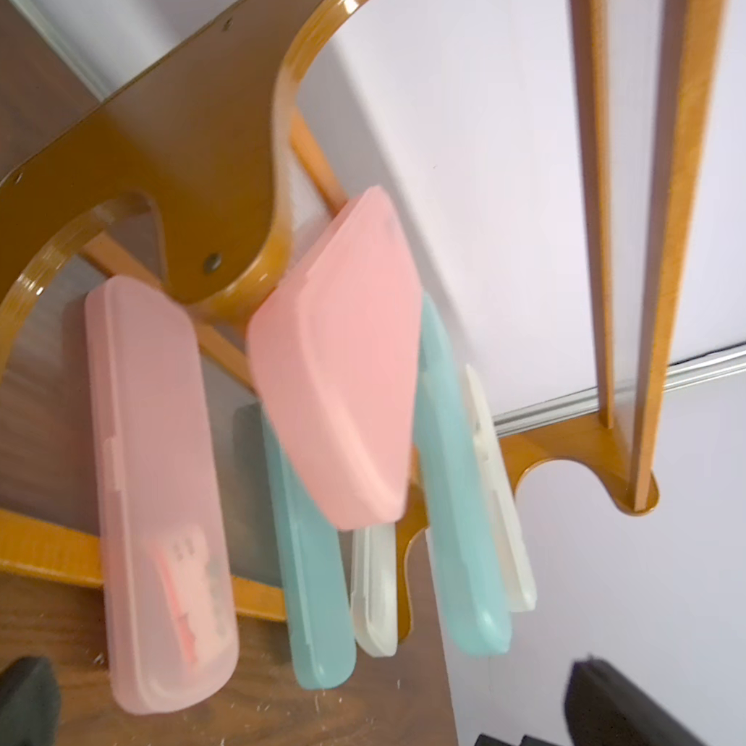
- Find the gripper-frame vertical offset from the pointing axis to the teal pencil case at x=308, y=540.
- The gripper's vertical error to the teal pencil case at x=308, y=540, expressed in its own frame, is 18.7 cm down.
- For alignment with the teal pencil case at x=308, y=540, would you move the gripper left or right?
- Left.
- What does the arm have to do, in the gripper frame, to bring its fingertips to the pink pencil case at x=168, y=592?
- You'd move 7.9 cm left, 10.7 cm down and 11.5 cm forward.
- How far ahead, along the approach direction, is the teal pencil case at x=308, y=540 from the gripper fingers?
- 23.6 cm or so.
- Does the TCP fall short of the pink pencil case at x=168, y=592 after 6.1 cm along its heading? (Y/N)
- Y.
